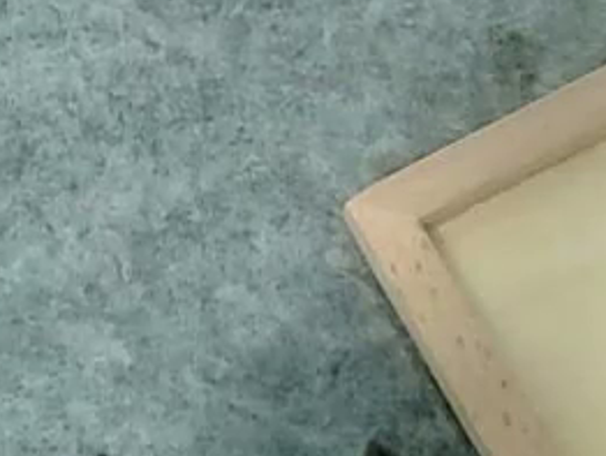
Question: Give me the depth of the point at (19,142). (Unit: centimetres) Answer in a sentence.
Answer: I'd say 20.0 cm.

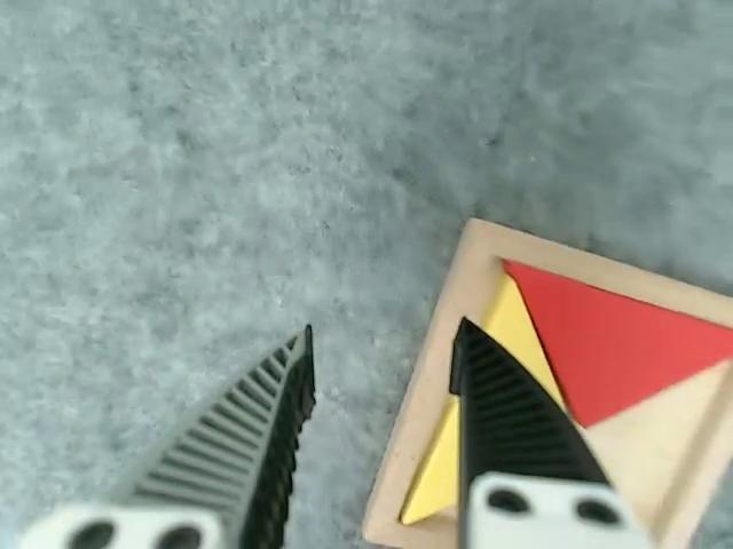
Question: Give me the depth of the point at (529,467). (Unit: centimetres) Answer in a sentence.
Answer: I'd say 8.3 cm.

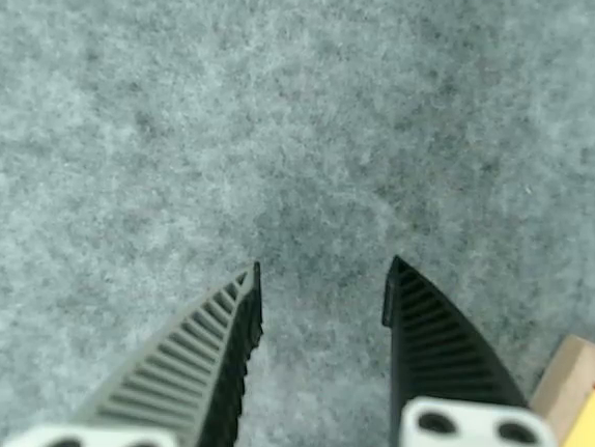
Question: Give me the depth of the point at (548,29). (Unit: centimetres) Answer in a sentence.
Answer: I'd say 12.9 cm.

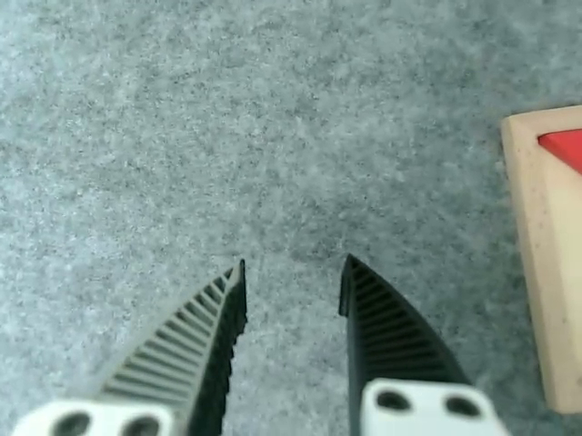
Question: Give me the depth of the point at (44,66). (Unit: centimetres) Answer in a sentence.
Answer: I'd say 18.8 cm.

